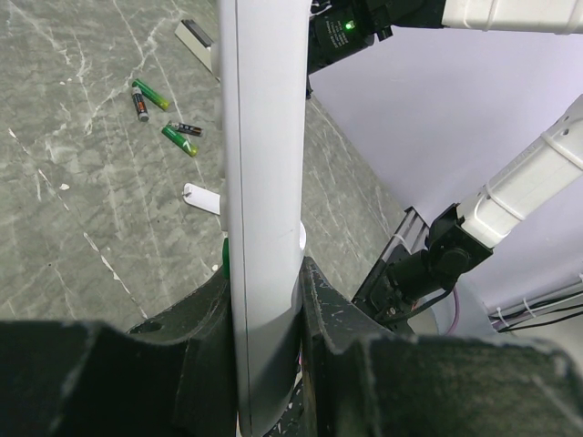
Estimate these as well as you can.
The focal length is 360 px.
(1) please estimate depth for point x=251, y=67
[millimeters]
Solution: 68 mm
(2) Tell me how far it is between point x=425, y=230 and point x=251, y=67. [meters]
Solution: 0.780 m
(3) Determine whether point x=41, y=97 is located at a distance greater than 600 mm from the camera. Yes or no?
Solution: no
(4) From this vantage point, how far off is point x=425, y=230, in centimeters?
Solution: 78.3 cm
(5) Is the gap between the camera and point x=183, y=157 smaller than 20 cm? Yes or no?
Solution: no
